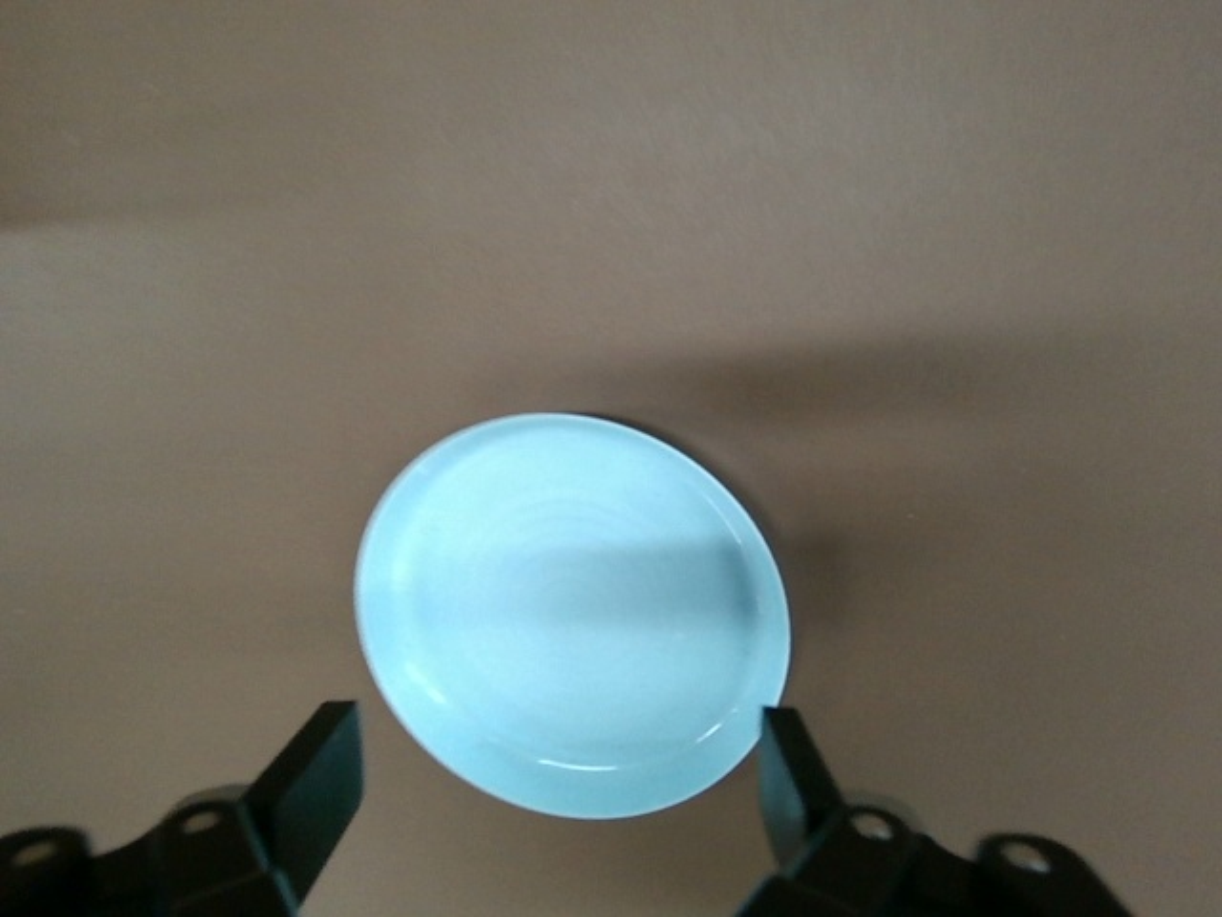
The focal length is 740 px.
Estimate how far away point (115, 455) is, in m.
0.353
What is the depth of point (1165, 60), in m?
0.235
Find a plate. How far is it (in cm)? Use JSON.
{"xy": [575, 616], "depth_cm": 32.4}
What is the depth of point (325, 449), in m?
0.331
